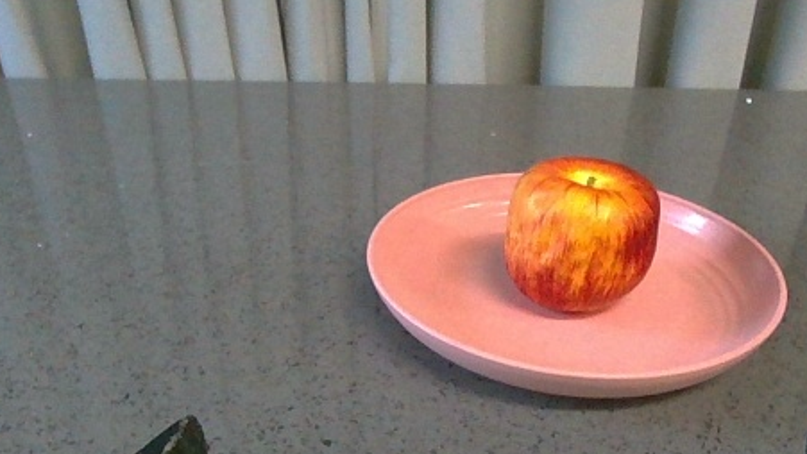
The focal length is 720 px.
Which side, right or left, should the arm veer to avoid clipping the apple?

Left

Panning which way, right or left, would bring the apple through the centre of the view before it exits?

Right

